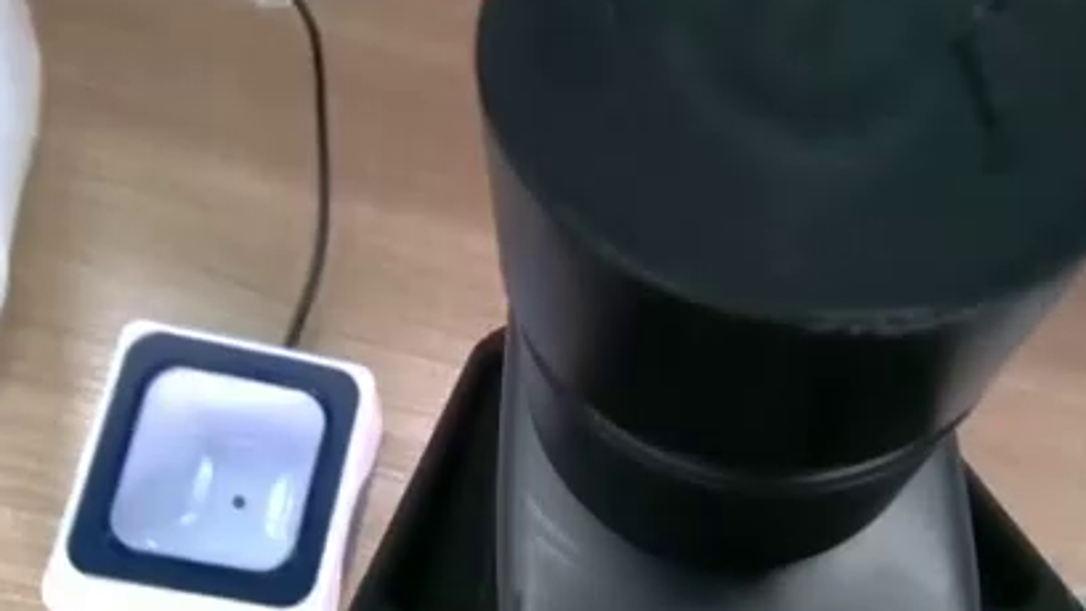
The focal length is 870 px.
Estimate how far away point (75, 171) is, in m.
0.409
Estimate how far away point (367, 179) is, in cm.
44.2
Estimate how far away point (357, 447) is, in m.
0.354
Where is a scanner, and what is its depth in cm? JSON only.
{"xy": [211, 474], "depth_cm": 32.2}
